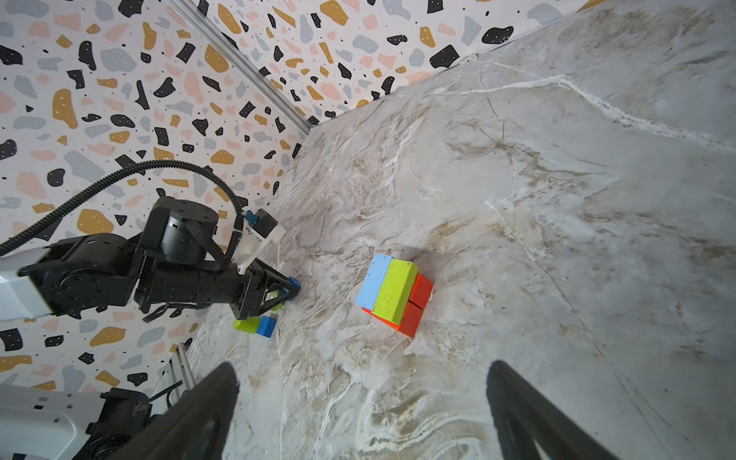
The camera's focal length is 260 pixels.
Prompt: Would moving the gripper 100 mm in its pointing direction leave it still before the plain blue cube located at (379, 264)? Reply YES or NO.
Response: YES

Prompt: what sideways move puts the gripper in line with the yellow cube located at (389, 307) (mm)? Use a full sentence.
Response: Measured left/right from the fingertips, the yellow cube located at (389, 307) sits 29 mm to the right.

Prompt: How far to the side of the end effector does the plain blue cube located at (379, 264) lie (mm)? Use a full sentence.
Response: The arm's lateral step to align the jaws with the plain blue cube located at (379, 264) is 22 mm to the right.

